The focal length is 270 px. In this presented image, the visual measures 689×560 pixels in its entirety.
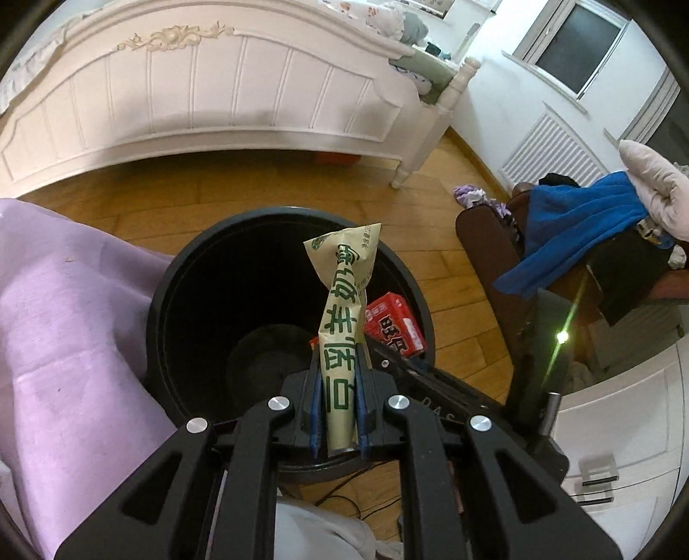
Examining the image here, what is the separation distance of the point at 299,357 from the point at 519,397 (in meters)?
0.39

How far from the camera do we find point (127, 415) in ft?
0.24

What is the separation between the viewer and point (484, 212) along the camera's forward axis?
93.9 centimetres

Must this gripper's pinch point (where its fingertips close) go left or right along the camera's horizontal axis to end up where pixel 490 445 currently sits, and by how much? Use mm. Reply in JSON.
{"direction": "right", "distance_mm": 42}

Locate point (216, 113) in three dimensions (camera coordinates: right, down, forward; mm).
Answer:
(-367, -522, 604)

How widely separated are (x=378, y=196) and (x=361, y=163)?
0.22m

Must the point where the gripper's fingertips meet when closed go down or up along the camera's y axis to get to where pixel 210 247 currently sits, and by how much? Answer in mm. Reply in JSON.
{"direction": "up", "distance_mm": 77}

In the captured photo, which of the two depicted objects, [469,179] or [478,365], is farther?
[469,179]

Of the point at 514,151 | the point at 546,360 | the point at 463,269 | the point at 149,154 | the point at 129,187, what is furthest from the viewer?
the point at 514,151

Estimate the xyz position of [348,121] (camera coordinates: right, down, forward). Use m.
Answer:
(0.030, -0.572, 0.787)

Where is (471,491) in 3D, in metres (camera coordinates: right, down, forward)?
(0.036, 0.055, 0.050)

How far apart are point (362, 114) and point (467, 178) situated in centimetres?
109.2

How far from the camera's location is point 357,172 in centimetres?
110.9

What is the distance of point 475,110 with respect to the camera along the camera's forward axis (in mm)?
1521

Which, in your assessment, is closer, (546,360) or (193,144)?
(546,360)

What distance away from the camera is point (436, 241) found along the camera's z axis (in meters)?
1.06

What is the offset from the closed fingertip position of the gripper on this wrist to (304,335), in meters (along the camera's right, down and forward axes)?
(-0.065, 0.052, 0.347)

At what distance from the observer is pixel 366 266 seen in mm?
135

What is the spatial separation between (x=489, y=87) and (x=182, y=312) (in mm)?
2279

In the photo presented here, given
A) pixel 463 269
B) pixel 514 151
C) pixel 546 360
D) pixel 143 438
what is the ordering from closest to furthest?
pixel 143 438
pixel 546 360
pixel 463 269
pixel 514 151

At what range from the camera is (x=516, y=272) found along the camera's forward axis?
0.73 metres

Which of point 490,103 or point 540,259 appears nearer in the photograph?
point 540,259

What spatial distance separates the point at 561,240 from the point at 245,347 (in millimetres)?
853

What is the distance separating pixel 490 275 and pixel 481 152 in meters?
1.21

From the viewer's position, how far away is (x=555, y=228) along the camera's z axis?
0.59m

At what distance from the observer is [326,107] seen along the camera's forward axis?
711 millimetres

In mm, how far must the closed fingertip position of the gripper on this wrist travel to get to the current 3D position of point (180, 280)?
183
